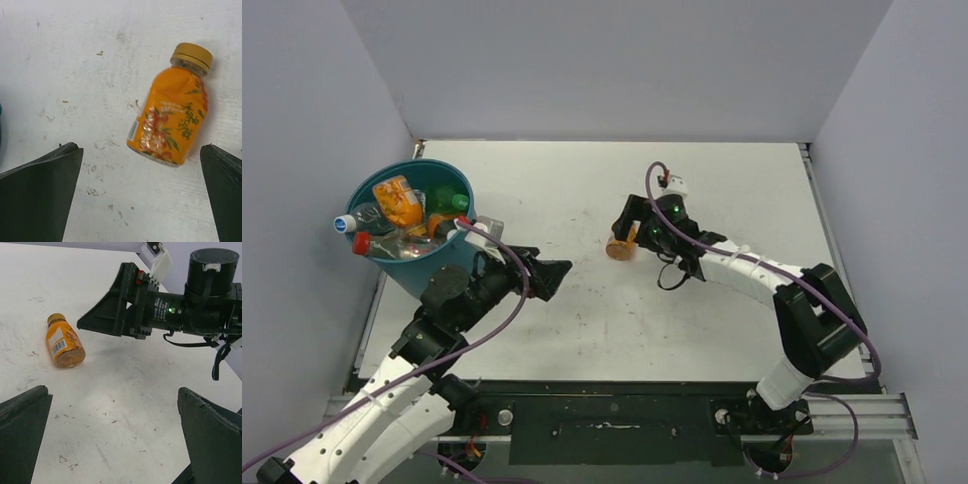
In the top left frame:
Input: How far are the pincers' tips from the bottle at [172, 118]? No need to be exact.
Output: 6 cm
